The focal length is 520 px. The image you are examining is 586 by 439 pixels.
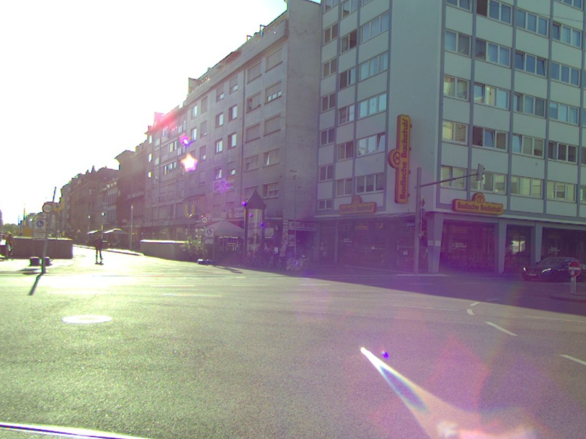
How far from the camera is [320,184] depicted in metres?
44.8

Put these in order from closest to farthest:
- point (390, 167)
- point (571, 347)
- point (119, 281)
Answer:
point (571, 347), point (119, 281), point (390, 167)

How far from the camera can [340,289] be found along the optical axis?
1731 cm

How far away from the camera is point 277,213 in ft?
145

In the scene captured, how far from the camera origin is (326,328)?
28.0 feet

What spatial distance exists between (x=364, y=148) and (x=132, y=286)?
2833cm

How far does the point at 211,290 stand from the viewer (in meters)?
14.1

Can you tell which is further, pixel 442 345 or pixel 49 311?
pixel 49 311

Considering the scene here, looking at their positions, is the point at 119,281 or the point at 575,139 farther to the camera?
the point at 575,139

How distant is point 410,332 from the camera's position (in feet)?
28.7

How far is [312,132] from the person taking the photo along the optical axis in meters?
46.1

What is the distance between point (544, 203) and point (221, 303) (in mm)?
34493

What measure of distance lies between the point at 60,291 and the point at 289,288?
7.09 meters

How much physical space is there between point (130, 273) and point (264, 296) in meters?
8.94

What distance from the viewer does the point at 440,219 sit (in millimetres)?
38523

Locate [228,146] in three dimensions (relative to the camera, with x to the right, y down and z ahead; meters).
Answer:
(-6.78, -7.39, 55.13)

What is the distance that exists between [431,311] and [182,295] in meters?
5.80

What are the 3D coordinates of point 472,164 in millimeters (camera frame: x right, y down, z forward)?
(11881, -3480, 35303)

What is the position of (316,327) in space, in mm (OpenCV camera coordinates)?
(382, 1704, 8550)

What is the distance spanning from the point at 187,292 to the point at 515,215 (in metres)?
30.4

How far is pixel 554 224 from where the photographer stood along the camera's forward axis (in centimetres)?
4035

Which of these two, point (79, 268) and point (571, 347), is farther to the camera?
point (79, 268)

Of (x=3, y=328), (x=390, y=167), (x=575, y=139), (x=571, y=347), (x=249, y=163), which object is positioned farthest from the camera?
(x=249, y=163)
